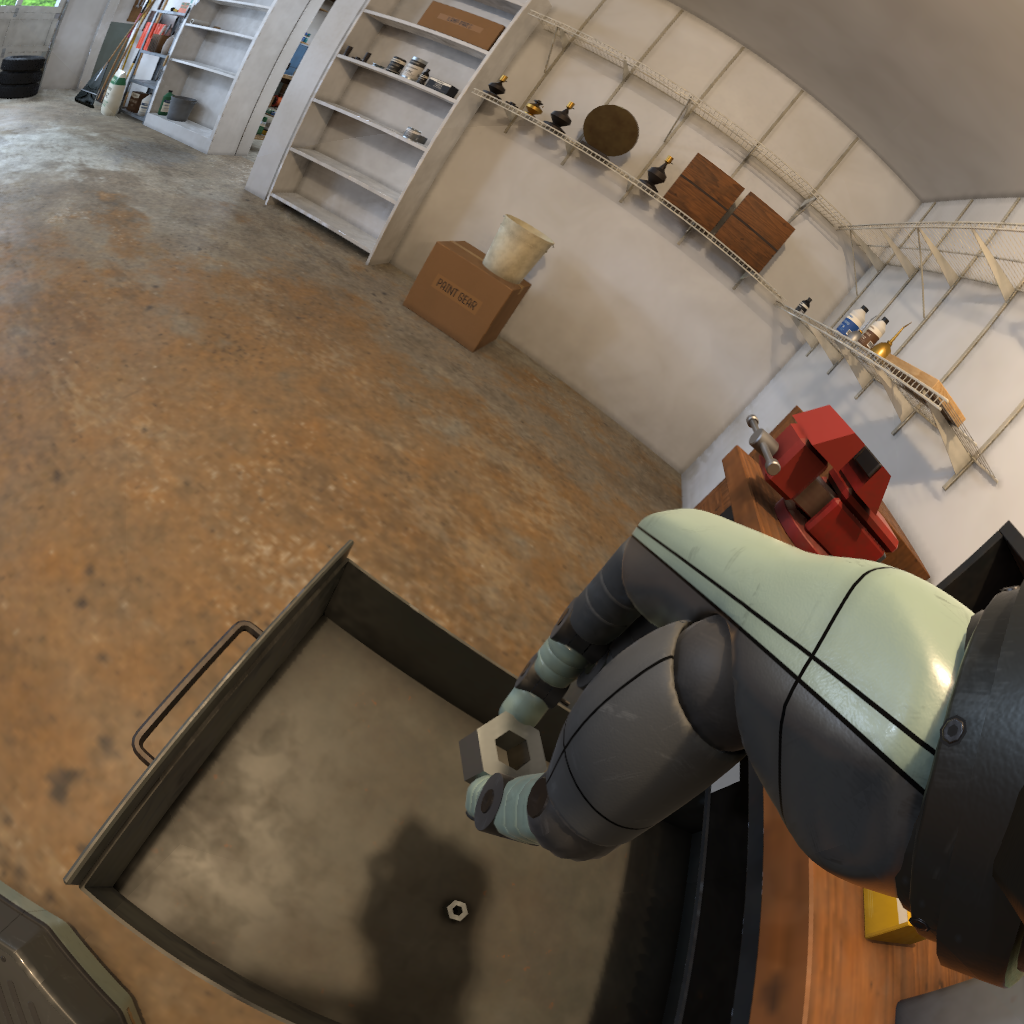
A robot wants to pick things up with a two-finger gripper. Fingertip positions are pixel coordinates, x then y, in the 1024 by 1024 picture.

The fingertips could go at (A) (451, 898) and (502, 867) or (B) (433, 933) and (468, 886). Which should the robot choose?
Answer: B

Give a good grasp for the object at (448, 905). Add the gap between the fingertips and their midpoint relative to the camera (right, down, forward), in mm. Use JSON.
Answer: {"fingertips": [[452, 888], [453, 932]], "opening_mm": 44, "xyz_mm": [-52, 351, 331]}

